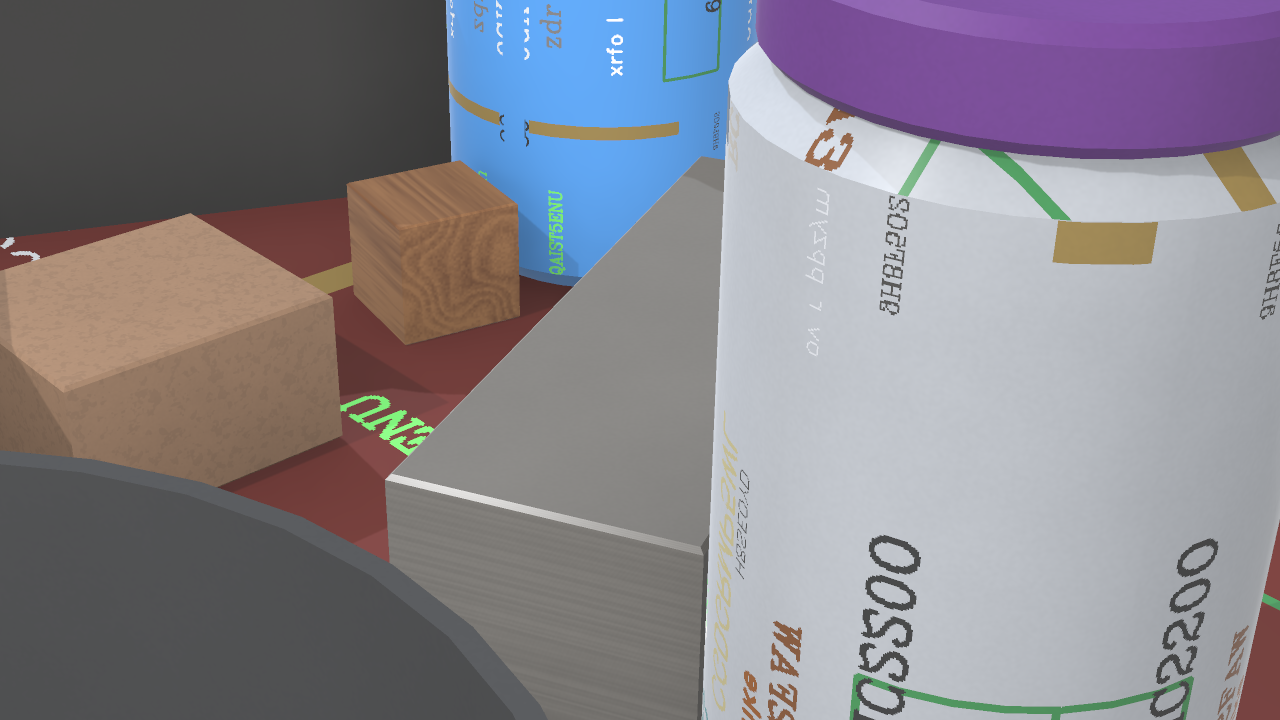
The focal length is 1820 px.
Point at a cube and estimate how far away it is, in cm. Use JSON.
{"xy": [434, 251], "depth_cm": 43.9}
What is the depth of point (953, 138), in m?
0.196
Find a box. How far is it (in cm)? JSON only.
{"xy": [167, 355], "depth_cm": 36.7}
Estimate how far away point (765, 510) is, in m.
0.232
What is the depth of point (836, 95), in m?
0.203
